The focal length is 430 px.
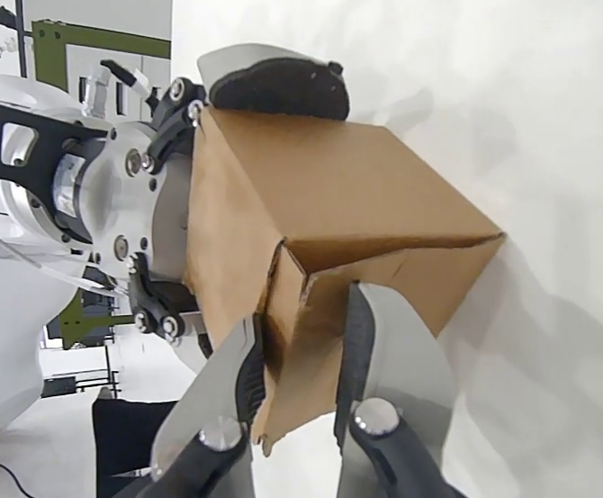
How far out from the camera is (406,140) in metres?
0.181

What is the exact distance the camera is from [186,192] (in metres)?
0.189

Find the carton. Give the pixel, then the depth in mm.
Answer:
(332, 194), 131 mm

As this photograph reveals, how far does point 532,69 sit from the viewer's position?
129 mm

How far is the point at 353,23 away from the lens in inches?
8.36

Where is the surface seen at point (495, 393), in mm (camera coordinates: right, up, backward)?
(68, -49, -140)

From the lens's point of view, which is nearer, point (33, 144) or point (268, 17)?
point (33, 144)

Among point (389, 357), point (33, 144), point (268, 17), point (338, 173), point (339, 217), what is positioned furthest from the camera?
point (268, 17)

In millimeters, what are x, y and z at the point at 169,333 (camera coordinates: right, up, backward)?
(-58, -36, -186)

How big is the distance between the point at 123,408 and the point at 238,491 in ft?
2.811

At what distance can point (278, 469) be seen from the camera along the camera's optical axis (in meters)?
0.332

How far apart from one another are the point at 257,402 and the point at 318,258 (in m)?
0.041

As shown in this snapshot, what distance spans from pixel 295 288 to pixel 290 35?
0.689 ft

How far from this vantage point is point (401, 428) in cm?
7.7

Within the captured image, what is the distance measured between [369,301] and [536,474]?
0.285 ft

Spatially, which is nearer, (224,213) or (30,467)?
(224,213)

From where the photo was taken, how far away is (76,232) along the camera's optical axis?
23.1 cm

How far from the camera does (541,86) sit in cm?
12.7
